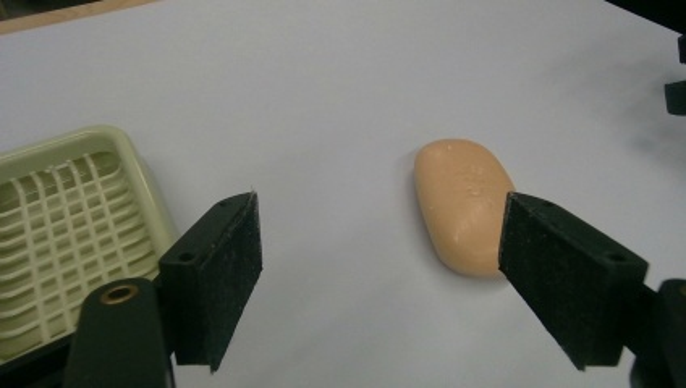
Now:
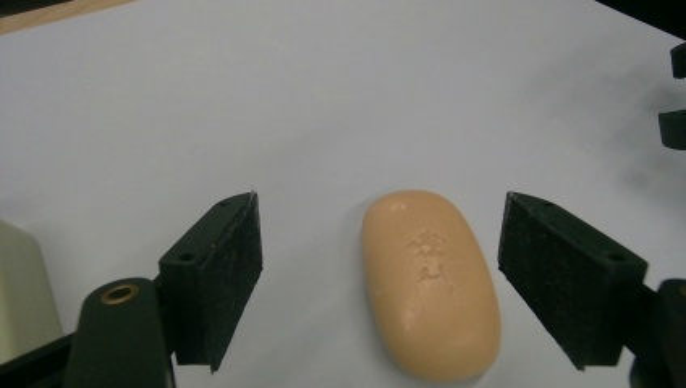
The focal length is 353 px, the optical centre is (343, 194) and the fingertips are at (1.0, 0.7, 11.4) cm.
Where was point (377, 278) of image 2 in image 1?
[430, 198]
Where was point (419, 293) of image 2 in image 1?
[465, 207]
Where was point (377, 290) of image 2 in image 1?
[431, 205]
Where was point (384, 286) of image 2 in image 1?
[436, 204]
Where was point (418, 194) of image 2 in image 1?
[458, 143]
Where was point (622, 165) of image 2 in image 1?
[630, 133]
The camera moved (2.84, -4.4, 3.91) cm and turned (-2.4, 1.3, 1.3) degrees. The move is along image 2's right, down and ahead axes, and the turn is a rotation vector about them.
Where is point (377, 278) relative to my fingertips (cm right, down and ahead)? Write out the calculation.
Same point in image 1: (430, 198)
Lens distortion: small
With the camera's turn undone = (430, 198) rotated by (2.4, -1.3, -1.3) degrees = (421, 181)
Shift in y = 181 - 278 = -97 px
Pixels from centre = 181 - 194 = -13 px
Depth = (focal length * move down - pixels from centre * move ahead) / shift = (353 * (-4.4) - (-13) * 3.91) / (-97) = (-1553.2 - (-50.83)) / (-97) = -1502.37 / (-97) = 15.5 cm
Right of the camera = (x - centre x) * depth / focal length = (377 - 343) * 15.5 / 353 = 1.5 cm
Down from the camera = (y - centre y) * depth / focal length = (278 - 194) * 15.5 / 353 = 3.7 cm
Offset = (right, down, depth) - fingertips = (1.5, 3.7, 15.5) - (1.0, 0.7, 11.4) = (0.5, 3.0, 4.1) cm
Is that point where the fingertips would close? no
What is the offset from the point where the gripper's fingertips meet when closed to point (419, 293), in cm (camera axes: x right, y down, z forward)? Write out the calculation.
Same point in image 1: (465, 207)
Lens distortion: small
With the camera's turn undone = (465, 207) rotated by (2.4, -1.3, -1.3) degrees = (456, 190)
Shift in y = 190 - 293 = -103 px
Pixels from centre = 190 - 194 = -4 px
Depth = (focal length * move down - pixels from centre * move ahead) / shift = (353 * (-4.4) - (-4) * 3.91) / (-103) = (-1553.2 - (-15.64)) / (-103) = -1537.56 / (-103) = 14.9 cm
Right of the camera = (x - centre x) * depth / focal length = (419 - 343) * 14.9 / 353 = 3.2 cm
Down from the camera = (y - centre y) * depth / focal length = (293 - 194) * 14.9 / 353 = 4.2 cm
Offset = (right, down, depth) - fingertips = (3.2, 4.2, 14.9) - (1.0, 0.7, 11.4) = (2.2, 3.5, 3.5) cm
Is that point where the fingertips would close? no
